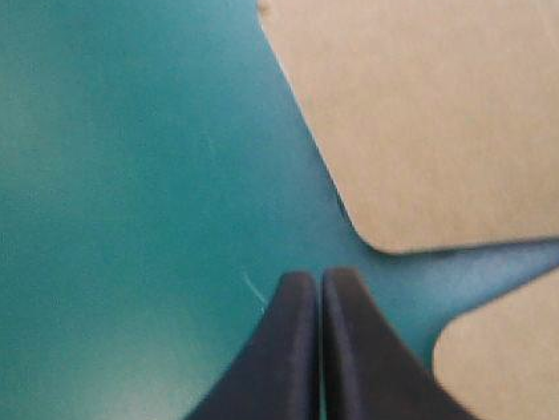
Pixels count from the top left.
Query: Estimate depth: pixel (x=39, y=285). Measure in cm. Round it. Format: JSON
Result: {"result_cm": 33}
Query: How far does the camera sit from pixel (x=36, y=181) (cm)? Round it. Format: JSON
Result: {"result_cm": 34}
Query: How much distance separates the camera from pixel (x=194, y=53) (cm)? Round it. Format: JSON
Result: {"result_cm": 34}
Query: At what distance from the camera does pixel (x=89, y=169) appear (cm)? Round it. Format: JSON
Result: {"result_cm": 34}
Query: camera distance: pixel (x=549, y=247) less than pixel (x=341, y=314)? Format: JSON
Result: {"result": false}
